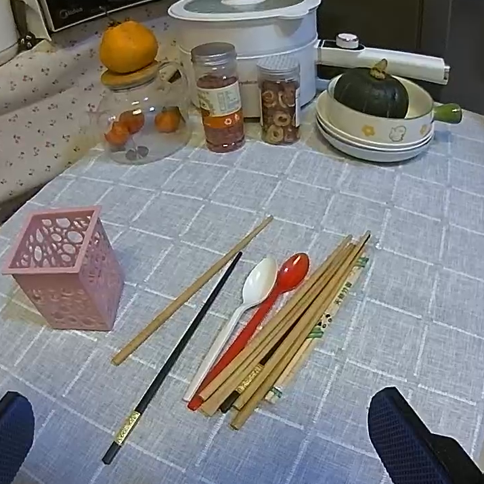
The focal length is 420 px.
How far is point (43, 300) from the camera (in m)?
0.37
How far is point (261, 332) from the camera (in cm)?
36.9
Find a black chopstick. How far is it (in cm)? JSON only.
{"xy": [162, 375], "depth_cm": 36.0}
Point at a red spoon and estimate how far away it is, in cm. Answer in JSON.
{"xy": [294, 271], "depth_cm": 40.2}
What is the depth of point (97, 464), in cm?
31.7
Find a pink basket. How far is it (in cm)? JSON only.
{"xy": [75, 292], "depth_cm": 35.2}
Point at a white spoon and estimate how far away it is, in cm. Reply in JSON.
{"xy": [260, 280], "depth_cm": 40.7}
